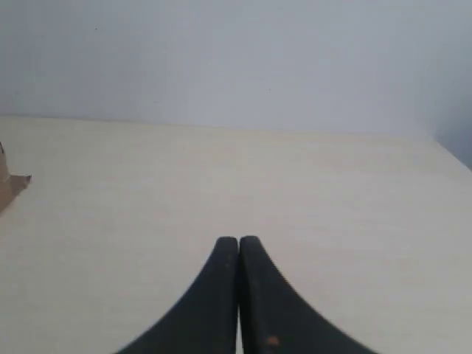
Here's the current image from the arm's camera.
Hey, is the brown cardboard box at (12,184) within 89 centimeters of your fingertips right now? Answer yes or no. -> Yes
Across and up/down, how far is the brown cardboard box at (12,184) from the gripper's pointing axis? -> Left 28.0 centimeters / down 11.4 centimeters
